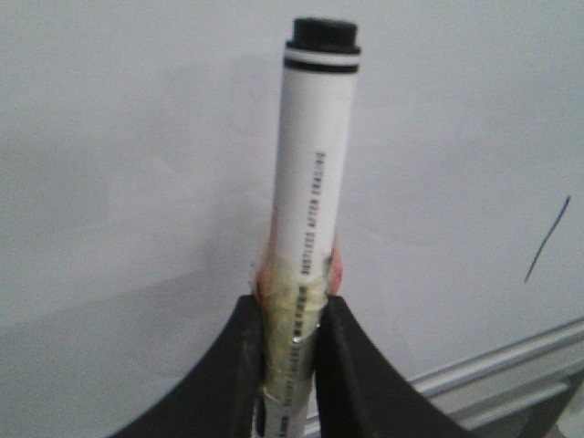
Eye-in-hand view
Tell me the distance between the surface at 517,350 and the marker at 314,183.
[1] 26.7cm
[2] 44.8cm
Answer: [1] 26.7cm
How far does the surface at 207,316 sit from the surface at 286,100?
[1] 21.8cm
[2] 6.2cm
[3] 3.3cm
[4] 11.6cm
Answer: [4] 11.6cm
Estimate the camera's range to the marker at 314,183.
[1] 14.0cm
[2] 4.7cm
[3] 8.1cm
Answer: [3] 8.1cm
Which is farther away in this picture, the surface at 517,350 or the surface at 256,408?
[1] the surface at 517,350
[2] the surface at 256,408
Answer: [1] the surface at 517,350
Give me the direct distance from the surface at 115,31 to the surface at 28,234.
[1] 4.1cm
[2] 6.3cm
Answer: [2] 6.3cm
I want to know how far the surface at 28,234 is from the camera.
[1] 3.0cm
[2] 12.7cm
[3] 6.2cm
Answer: [2] 12.7cm
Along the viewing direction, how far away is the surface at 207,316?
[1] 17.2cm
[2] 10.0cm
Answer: [1] 17.2cm
